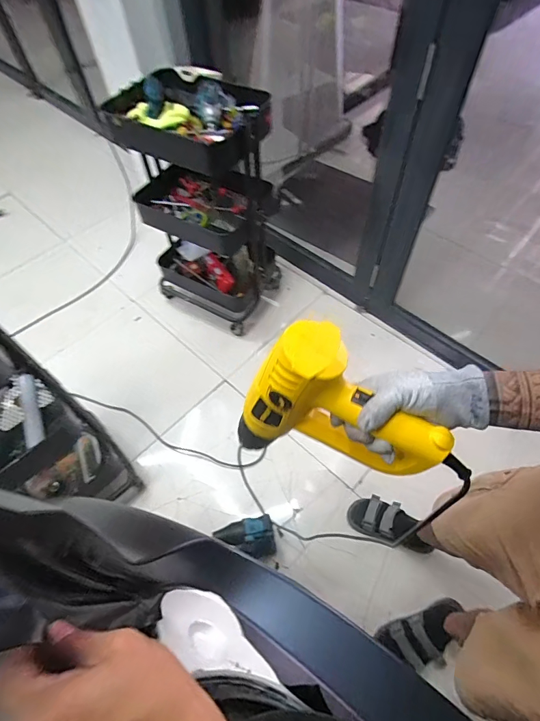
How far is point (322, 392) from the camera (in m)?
0.403
